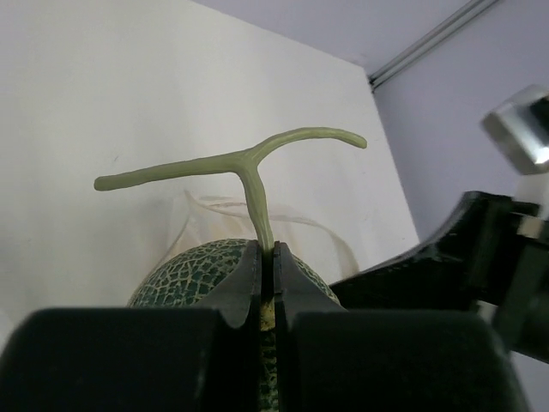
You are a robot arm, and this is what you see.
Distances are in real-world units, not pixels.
Q1. Point [167, 33] from point [238, 198], distance? Reply in plain English.
A1. Somewhere around 28.4 centimetres.

Q2. the depth at point [346, 105]? Reply in plain English.
A2. Close to 76.2 centimetres.

Q3. quick check: point [162, 50] or point [268, 41] closer to cam? Reply in plain English.
A3. The closer one is point [162, 50].

Q4. I'm trying to tell which is farther from the camera, point [465, 140] or point [238, 198]. Reply in plain English.
A4. I think point [465, 140].

Q5. Work out how far point [465, 140] is from point [346, 105]. Reply in plain English.
A5. Close to 28.5 centimetres.

